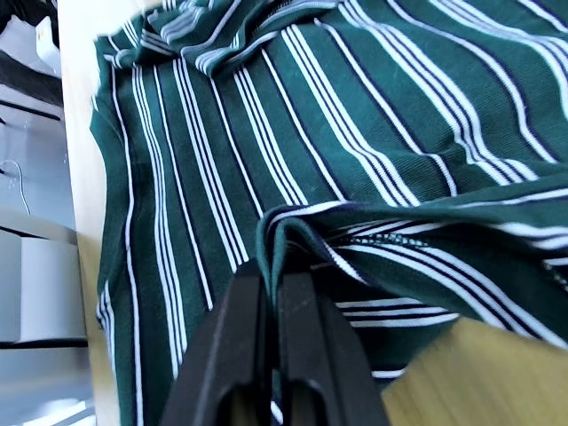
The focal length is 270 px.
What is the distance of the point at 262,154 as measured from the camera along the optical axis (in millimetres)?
143

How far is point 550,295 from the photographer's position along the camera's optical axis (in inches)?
3.18

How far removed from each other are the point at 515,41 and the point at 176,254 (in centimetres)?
18.0

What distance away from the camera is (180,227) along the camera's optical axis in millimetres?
147

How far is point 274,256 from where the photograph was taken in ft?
0.284

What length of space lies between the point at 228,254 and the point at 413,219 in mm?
83

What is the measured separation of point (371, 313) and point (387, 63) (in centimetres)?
11.5

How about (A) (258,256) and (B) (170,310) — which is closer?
(A) (258,256)

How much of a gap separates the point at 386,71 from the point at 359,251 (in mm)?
91

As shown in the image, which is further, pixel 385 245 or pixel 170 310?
pixel 170 310

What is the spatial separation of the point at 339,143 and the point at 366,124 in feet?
0.049

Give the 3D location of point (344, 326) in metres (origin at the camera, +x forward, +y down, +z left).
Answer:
(0.066, 0.023, -0.015)

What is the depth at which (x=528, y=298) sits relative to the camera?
8.3 centimetres

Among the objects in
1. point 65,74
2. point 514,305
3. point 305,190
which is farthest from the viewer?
point 65,74

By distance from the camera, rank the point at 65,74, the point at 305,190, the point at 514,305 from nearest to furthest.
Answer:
the point at 514,305, the point at 305,190, the point at 65,74

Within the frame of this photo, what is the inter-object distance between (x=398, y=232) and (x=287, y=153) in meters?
0.070

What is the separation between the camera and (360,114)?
12.8 centimetres

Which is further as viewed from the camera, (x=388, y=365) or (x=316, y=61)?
(x=316, y=61)

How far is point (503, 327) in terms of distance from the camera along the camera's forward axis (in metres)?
0.087

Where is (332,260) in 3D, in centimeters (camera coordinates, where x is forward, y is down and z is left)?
(9.5, 1.1, -1.7)

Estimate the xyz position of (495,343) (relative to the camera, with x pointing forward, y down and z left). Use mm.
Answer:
(89, 37, -70)

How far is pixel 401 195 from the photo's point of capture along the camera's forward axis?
0.348 feet

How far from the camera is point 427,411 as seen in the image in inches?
3.66
